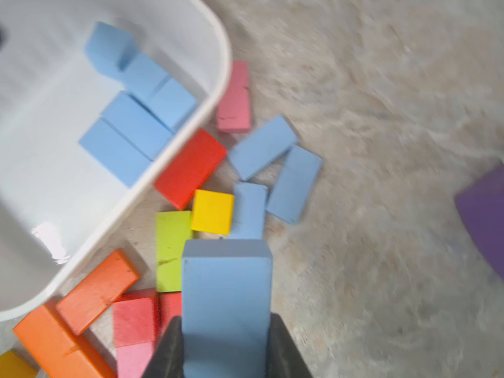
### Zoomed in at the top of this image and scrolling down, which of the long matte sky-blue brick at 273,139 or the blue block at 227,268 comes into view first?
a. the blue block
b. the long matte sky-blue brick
b. the long matte sky-blue brick

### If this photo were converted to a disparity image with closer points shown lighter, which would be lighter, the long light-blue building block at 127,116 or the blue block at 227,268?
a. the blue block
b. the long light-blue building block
a. the blue block

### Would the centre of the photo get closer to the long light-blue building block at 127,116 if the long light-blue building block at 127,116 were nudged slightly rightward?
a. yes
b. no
a. yes

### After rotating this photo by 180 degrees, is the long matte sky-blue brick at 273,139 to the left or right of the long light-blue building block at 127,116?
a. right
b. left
b. left

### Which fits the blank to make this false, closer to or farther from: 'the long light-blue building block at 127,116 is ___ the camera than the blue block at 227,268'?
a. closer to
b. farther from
a. closer to

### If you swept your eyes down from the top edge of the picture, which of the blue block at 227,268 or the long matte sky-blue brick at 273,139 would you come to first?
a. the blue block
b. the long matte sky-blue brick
b. the long matte sky-blue brick

